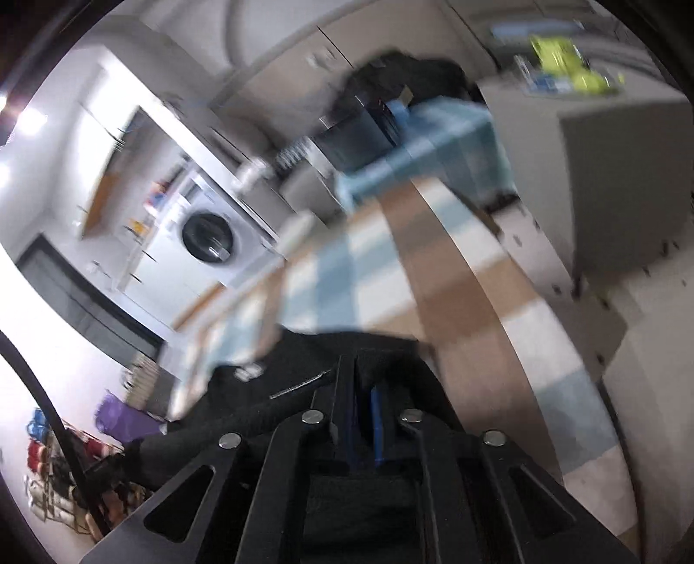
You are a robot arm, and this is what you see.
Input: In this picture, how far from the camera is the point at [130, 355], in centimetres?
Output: 216
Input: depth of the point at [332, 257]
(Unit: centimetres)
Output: 42
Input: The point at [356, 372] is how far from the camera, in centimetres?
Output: 11
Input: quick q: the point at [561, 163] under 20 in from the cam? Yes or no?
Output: Yes
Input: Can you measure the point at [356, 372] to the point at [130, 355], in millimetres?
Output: 3319
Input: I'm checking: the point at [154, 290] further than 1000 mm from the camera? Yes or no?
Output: Yes
